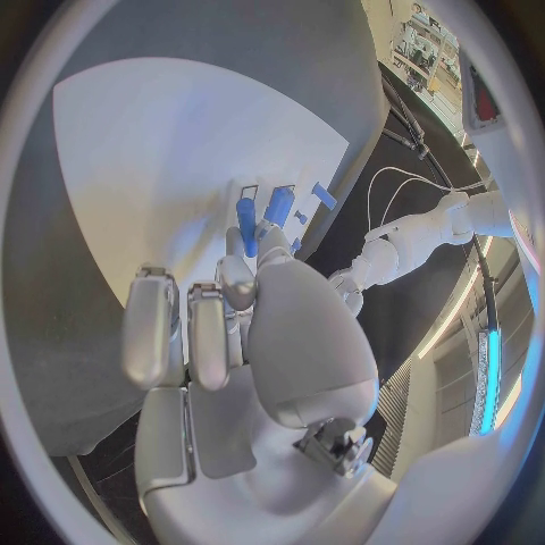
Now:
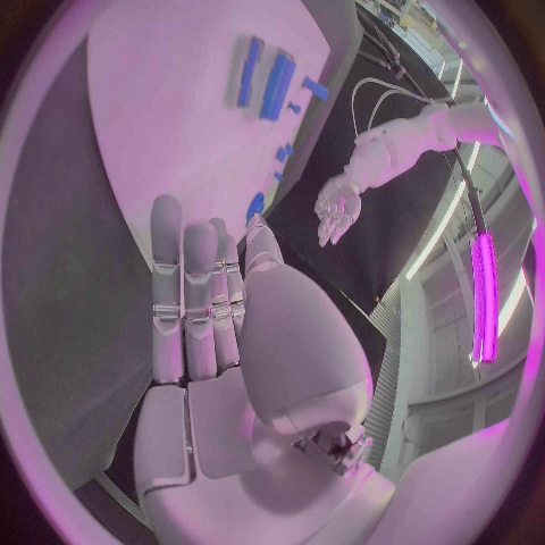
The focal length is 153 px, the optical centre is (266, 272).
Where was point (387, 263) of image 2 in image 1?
[396, 347]
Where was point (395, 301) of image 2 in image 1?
[404, 382]
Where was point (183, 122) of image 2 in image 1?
[179, 269]
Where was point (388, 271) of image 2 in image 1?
[397, 355]
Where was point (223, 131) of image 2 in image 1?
[219, 260]
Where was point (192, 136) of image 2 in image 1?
[189, 274]
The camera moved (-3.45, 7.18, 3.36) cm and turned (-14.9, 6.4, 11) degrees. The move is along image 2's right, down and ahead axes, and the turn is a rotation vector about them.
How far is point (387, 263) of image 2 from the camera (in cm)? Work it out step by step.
Match in image 1: (396, 347)
Lens distortion: too large to triangulate
Depth by eye ~ 92.9 cm
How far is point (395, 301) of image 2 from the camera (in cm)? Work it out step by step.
Match in image 1: (404, 382)
Lens distortion: too large to triangulate
Depth by eye ~ 147.5 cm
